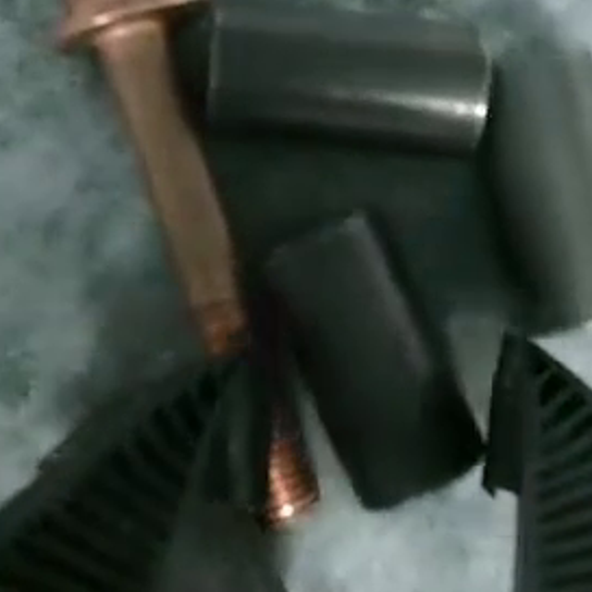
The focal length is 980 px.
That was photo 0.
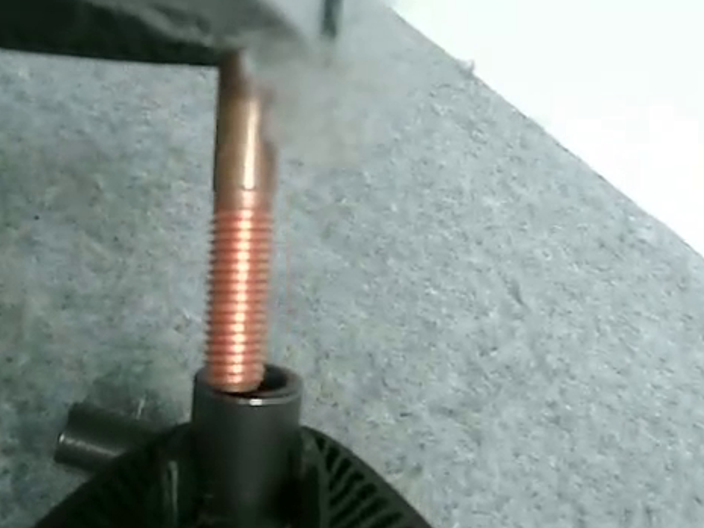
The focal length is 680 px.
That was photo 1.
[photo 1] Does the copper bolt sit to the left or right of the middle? left
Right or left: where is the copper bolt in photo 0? left
